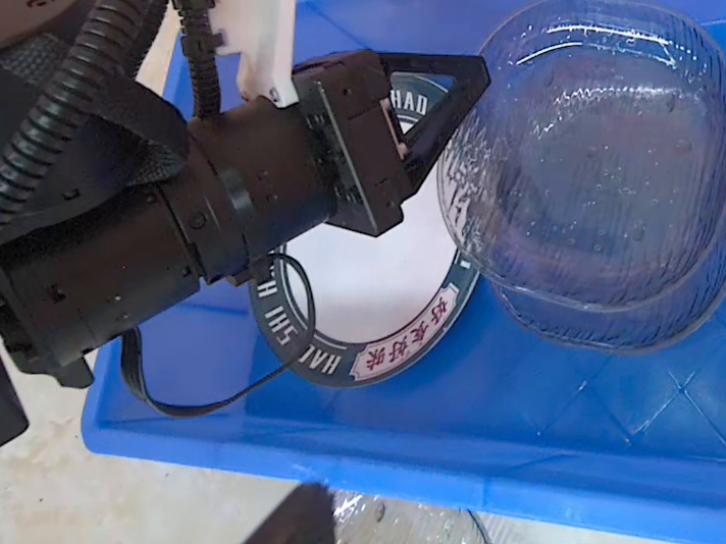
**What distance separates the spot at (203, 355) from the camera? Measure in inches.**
Approx. 19.2 in

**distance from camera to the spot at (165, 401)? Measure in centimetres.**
Approx. 47.0 cm

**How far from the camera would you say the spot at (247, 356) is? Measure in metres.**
Approx. 0.511 m

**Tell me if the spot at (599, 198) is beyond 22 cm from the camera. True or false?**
True

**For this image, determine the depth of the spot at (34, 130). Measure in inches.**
Approx. 7.5 in

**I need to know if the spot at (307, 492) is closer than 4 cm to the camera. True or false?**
False

